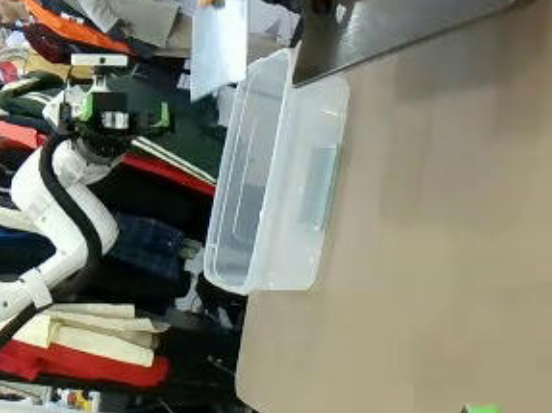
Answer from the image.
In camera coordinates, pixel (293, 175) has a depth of 86.5 cm.
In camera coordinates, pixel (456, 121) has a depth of 69.1 cm.
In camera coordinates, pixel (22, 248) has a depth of 198.8 cm.
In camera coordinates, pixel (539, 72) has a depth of 58.4 cm.
